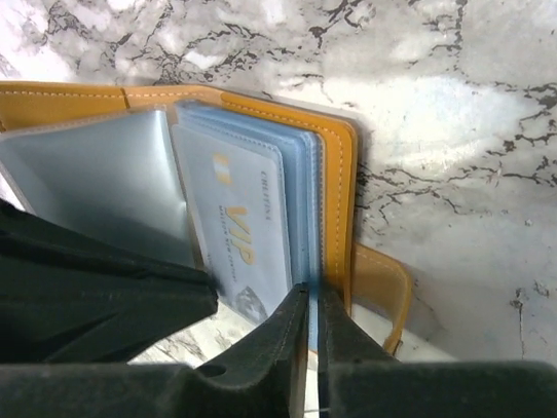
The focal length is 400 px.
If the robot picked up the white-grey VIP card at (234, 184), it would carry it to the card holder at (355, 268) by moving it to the right in the frame.
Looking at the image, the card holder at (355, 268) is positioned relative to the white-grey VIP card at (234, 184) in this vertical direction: down.
